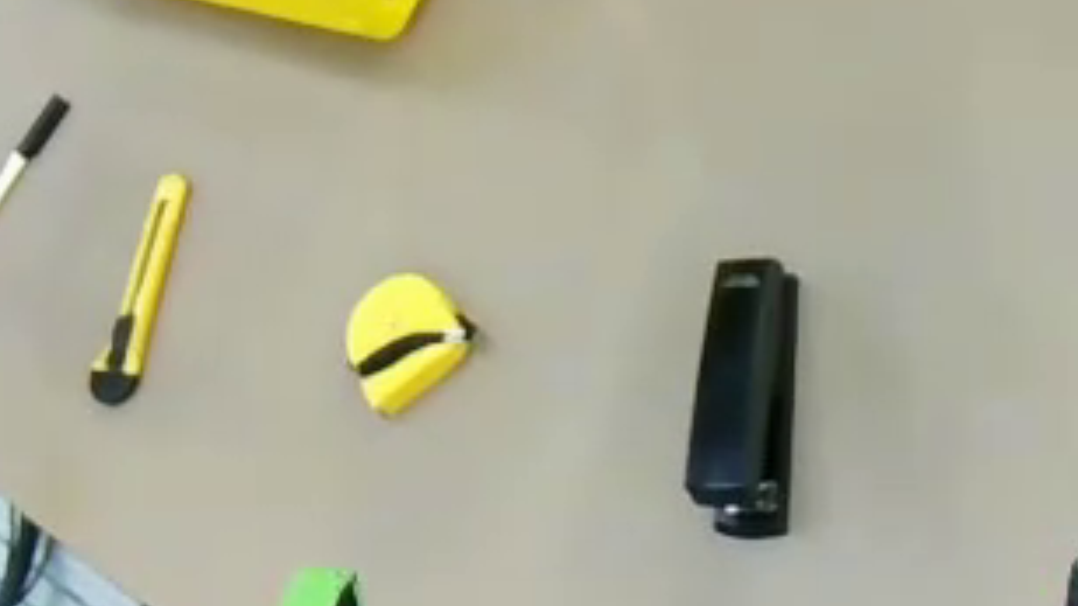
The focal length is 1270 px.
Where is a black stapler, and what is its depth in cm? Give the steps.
Position in the image: (747, 376)
Edge pixels: (736, 537), (748, 261)
Span in the image = √((748 − 736)² + (537 − 261)²) = 276 px
True span ≈ 12.0 cm
Distance = focal length × true span / span in the image = 1270 × 12.0 / 276 = 55.2 cm
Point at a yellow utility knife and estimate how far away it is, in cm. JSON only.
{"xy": [117, 376], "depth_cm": 68.7}
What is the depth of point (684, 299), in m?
0.599
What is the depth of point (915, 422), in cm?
53.9
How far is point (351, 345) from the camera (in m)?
0.622
